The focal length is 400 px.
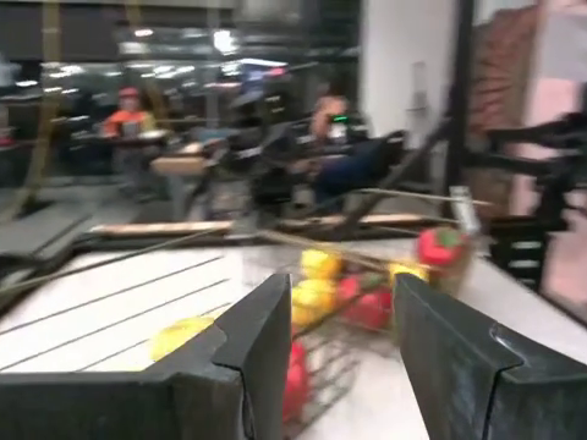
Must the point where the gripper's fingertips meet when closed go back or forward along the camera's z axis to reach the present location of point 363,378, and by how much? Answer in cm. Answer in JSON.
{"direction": "forward", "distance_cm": 28.1}

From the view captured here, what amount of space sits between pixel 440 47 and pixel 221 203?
2953 mm

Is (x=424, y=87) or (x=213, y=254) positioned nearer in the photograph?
(x=213, y=254)

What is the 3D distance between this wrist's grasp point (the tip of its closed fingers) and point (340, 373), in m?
0.32

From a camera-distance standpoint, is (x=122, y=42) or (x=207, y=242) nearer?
(x=207, y=242)

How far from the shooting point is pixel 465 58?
0.71 m

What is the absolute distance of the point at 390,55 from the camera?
4.19 metres

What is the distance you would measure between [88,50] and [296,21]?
2119mm

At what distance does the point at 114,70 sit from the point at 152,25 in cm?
59.9

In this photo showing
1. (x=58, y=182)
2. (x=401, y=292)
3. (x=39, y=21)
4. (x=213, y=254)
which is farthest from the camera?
(x=58, y=182)

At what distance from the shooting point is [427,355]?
82 mm

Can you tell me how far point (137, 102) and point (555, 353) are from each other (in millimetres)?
4409

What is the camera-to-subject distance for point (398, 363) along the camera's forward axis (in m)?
0.41

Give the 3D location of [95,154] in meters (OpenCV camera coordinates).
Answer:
(-2.105, -0.698, 4.284)

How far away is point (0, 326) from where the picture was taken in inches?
19.48

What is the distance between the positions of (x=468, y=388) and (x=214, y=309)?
0.49m

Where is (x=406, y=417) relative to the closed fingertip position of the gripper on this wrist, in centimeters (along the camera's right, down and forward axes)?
(8.5, 15.2, 22.9)

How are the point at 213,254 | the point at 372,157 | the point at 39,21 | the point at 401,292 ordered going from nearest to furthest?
the point at 401,292 < the point at 213,254 < the point at 372,157 < the point at 39,21

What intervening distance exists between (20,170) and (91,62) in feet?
4.27

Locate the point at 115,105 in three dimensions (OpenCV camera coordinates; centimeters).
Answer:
(-180.0, -115.8, 406.3)

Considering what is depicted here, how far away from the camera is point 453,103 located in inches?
28.58

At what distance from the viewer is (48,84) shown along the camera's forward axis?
4000 mm

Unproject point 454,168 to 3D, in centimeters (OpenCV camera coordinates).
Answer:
(31.3, -10.1, 75.9)

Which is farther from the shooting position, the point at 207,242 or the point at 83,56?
the point at 83,56

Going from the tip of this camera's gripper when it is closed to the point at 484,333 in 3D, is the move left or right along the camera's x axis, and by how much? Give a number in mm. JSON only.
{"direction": "right", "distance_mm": 20}

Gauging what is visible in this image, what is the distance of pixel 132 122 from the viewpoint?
3.75 metres

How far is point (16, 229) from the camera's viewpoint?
3510 mm
